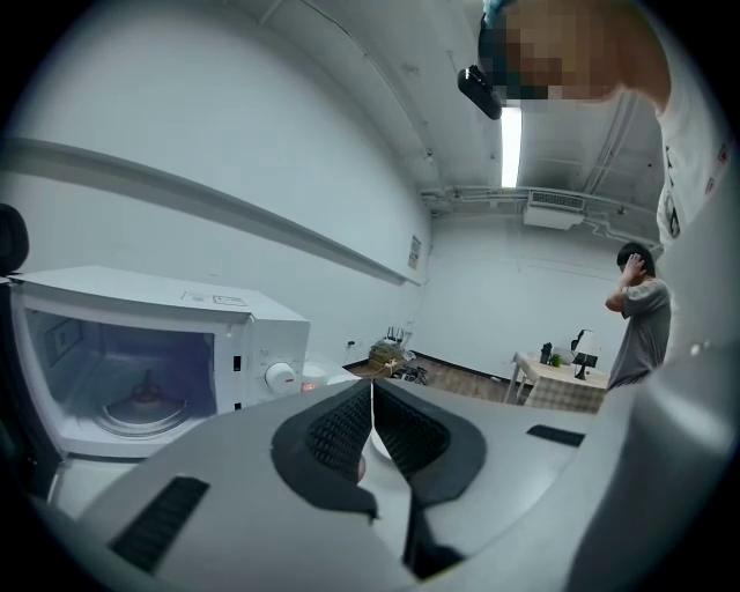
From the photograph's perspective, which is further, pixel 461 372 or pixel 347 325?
pixel 461 372

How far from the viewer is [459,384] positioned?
2.20 metres

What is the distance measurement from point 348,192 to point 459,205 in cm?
265.6

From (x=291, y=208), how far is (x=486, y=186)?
8.672 feet

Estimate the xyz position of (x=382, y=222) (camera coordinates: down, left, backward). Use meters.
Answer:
(-0.887, -0.159, -2.024)

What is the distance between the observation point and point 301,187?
1.15 metres

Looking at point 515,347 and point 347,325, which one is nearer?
point 347,325

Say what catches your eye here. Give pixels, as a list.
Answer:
- ceiling strip lamp [511,145]

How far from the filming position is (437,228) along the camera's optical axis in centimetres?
335.2

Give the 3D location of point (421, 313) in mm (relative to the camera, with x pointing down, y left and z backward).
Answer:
(363, -1040, -3377)

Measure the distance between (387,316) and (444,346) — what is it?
129.6 cm

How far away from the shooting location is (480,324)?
273.8 centimetres

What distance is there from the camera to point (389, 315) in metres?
2.79

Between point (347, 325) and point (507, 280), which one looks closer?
point (347, 325)

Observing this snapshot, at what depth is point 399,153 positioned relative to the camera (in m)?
2.01

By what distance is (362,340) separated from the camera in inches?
92.18

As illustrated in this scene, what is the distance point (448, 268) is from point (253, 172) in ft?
10.62

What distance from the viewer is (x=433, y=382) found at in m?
2.17
